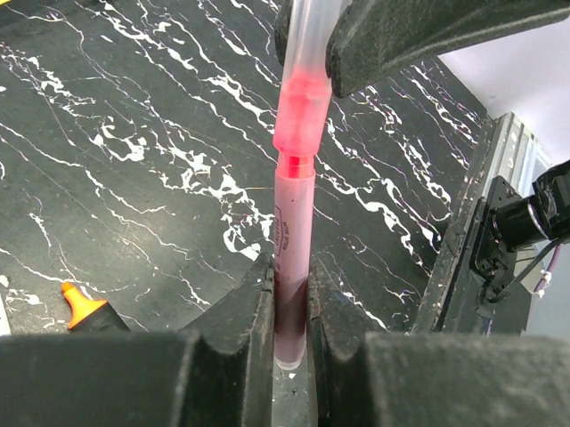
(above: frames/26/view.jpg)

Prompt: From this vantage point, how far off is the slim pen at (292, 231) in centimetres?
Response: 11.0 centimeters

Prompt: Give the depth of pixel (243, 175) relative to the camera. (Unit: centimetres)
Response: 36.8 centimeters

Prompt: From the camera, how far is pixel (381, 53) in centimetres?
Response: 8.6 centimeters

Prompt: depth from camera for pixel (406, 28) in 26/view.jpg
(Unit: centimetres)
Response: 8.6 centimeters

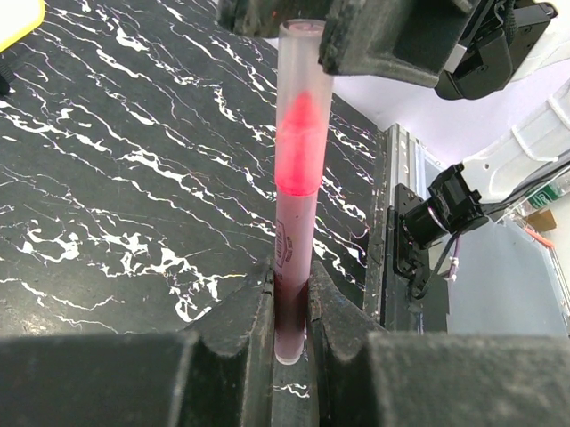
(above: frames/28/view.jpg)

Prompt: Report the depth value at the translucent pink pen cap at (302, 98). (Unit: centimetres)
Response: 8.5 centimeters

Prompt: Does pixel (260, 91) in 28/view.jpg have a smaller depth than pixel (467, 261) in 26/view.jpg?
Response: no

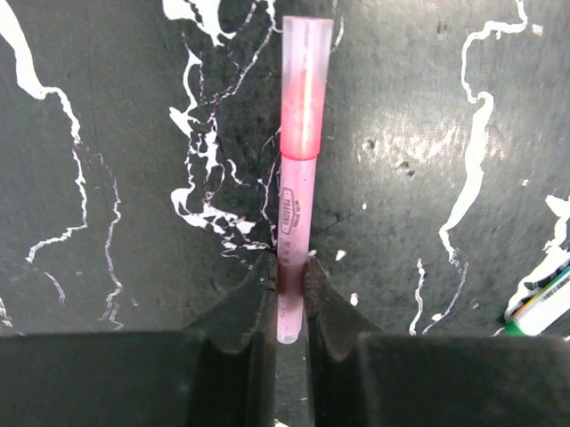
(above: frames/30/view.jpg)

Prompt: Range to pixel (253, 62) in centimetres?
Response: 11.6 centimeters

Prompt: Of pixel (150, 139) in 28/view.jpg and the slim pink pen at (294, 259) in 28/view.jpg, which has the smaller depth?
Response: the slim pink pen at (294, 259) in 28/view.jpg

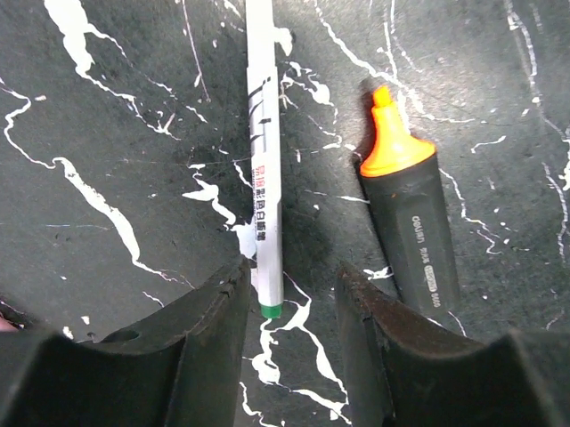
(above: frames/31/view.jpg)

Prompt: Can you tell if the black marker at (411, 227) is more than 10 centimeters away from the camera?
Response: yes

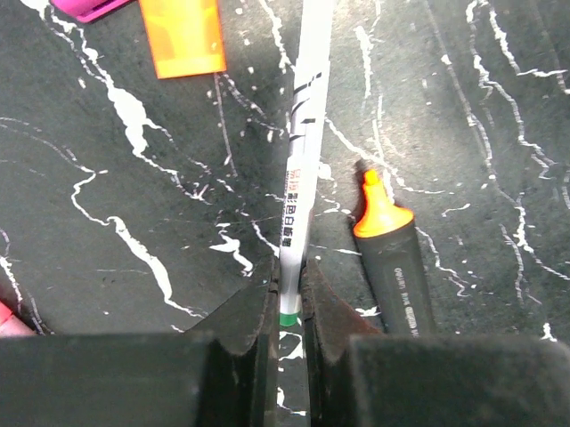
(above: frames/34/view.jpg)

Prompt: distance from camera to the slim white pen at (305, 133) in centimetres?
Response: 11.8 centimeters

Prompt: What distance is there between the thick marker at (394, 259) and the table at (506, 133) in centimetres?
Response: 7.6 centimeters

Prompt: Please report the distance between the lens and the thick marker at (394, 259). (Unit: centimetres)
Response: 17.2 centimeters

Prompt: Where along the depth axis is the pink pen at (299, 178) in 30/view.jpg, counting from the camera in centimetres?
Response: 11.4 centimeters

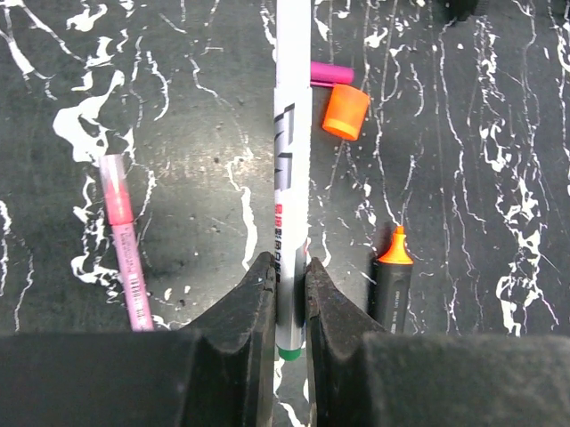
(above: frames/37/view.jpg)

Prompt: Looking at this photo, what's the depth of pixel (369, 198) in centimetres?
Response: 28.2 centimeters

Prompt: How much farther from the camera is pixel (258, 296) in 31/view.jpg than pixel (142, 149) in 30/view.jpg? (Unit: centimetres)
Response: 3.2 centimeters

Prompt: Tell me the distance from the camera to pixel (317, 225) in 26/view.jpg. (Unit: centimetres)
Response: 38.9 centimeters

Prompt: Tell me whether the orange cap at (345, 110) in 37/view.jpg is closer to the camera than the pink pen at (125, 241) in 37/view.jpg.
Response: no

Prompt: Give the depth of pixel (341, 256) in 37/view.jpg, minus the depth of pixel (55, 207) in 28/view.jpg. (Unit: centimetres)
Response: -5.8 centimeters

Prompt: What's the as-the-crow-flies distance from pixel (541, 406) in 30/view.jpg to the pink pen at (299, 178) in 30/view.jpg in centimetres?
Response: 9.0 centimeters

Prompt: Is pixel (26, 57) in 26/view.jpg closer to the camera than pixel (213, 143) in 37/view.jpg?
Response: no

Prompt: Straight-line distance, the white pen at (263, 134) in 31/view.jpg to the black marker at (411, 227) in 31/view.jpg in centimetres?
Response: 6.4 centimeters

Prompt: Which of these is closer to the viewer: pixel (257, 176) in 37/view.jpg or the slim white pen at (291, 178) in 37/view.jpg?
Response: the slim white pen at (291, 178) in 37/view.jpg

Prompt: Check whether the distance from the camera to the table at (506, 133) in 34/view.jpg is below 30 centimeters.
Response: yes

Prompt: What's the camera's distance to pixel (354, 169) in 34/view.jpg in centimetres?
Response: 17.3 centimeters

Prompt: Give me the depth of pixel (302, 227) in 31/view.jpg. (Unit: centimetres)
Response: 15.7 centimeters

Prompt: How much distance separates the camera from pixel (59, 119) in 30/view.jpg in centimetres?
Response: 12.7 centimeters

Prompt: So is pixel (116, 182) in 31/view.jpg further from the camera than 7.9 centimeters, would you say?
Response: yes

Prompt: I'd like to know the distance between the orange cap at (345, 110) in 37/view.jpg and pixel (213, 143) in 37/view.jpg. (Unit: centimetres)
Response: 9.0 centimeters

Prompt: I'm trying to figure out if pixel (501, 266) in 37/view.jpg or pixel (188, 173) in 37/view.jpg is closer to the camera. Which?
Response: pixel (188, 173) in 37/view.jpg

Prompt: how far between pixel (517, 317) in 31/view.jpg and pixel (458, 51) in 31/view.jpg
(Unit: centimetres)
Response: 12.8 centimeters

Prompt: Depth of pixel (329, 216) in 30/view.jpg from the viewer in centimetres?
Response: 14.0 centimeters

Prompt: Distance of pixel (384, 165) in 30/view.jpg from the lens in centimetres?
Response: 12.9 centimeters

